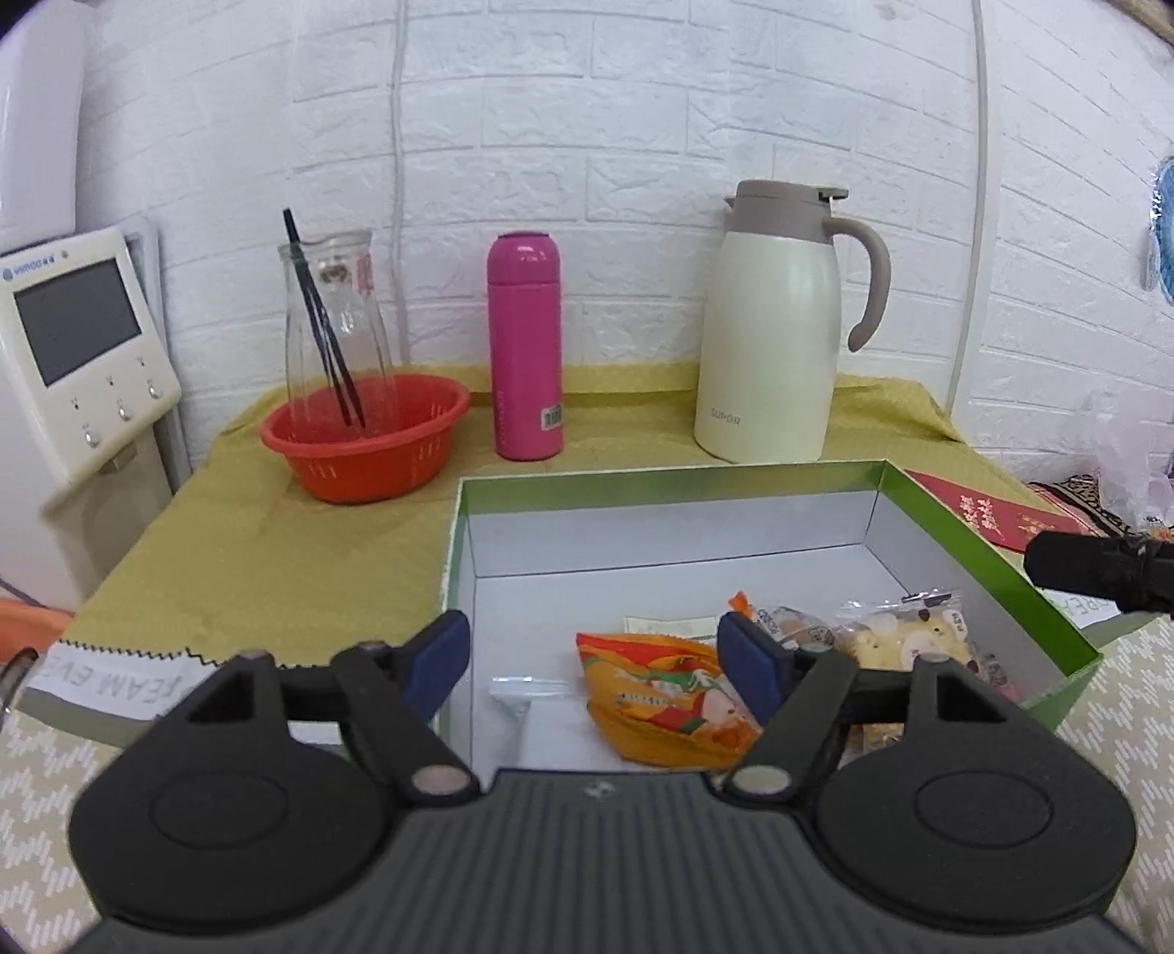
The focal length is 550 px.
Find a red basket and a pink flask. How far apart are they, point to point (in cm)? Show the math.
Red basket: pixel (389, 465), depth ~ 38.2 cm
Pink flask: pixel (523, 260), depth ~ 40.7 cm
Offset across the image ~ 19.0 cm
Depth offset = 40.7 - 38.2 = 2.5 cm
Total distance = sqrt(offset across the image**2 + depth offset**2) = sqrt(19.0**2 + 2.5**2) = 19.2 cm
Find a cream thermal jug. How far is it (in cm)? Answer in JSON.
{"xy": [772, 306], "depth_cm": 42.2}
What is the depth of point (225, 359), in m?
0.47
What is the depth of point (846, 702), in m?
0.08
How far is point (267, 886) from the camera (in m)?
0.04
